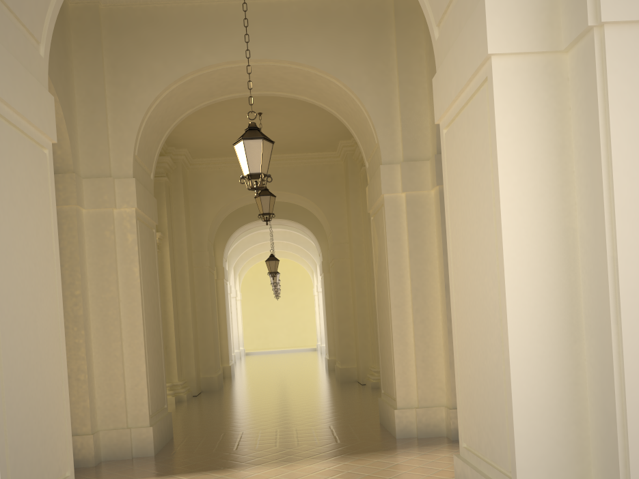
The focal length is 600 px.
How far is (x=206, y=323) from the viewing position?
664 inches

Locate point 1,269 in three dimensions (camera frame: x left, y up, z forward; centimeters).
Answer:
(230, -22, 430)

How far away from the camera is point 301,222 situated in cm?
2201

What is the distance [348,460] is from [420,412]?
162 cm

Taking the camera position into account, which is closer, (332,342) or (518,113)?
(518,113)

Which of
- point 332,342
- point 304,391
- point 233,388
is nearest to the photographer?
point 304,391

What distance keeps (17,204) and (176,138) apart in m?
11.0

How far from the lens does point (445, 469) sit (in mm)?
6536

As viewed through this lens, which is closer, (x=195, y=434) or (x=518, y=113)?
(x=518, y=113)

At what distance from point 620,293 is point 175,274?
43.4 feet

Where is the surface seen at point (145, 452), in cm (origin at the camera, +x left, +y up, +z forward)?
(249, -302, 816)

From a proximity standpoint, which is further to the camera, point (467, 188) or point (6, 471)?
point (467, 188)

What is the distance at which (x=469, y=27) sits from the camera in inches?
191

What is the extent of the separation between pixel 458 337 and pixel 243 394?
426 inches

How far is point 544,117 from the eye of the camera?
176 inches

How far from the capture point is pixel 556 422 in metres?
4.17

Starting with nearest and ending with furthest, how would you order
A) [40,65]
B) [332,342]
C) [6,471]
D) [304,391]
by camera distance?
[6,471], [40,65], [304,391], [332,342]

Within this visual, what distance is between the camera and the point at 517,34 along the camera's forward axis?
450cm

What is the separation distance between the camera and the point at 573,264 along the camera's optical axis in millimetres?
4334

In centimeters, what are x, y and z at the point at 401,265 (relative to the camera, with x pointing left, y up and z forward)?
(-120, -38, 882)

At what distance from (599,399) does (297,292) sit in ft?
131

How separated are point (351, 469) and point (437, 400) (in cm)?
221

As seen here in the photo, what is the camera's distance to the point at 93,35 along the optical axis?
8.92 m
